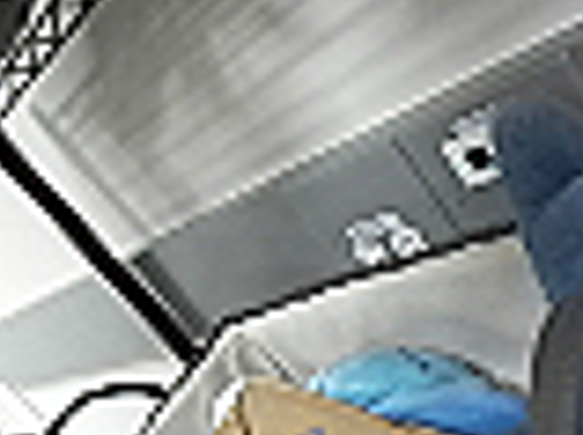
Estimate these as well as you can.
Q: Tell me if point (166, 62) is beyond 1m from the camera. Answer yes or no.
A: No.
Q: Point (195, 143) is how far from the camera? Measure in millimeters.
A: 607mm.
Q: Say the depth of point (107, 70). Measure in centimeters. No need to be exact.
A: 62cm.
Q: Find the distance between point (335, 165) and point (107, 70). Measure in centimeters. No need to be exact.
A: 28cm.
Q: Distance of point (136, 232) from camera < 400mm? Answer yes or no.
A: No.
